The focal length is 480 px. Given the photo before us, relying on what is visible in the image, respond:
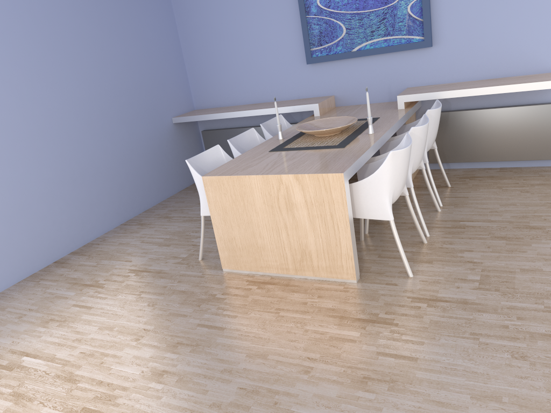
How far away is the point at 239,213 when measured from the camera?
317 cm

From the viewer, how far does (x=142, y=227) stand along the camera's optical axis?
465cm

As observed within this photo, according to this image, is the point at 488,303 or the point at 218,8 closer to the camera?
the point at 488,303

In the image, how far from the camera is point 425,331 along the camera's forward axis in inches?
94.8

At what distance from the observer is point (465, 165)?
15.4 ft

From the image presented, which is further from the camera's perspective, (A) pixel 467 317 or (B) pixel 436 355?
(A) pixel 467 317

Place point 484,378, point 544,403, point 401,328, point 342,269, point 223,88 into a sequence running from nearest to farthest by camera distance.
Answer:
point 544,403
point 484,378
point 401,328
point 342,269
point 223,88

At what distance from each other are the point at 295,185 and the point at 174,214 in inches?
89.6

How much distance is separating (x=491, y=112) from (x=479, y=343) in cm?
277

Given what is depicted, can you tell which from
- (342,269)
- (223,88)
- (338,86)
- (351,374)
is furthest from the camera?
(223,88)

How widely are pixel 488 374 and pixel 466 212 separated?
1858 mm

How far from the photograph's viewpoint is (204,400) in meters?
2.20

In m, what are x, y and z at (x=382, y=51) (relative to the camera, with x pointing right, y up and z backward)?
(1.03, 1.48, -4.58)

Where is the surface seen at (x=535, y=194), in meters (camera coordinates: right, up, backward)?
(2.08, 0.10, -3.81)

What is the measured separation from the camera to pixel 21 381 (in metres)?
2.58

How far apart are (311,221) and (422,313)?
0.84m

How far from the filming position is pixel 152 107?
5.22 meters

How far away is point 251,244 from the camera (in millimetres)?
3230

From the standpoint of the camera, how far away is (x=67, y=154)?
4.26 meters

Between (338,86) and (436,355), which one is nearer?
(436,355)

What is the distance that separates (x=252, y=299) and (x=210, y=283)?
0.44 meters

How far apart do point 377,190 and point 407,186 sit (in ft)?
2.03

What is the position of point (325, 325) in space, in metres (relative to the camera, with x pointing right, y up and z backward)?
(0.27, -0.65, -2.60)
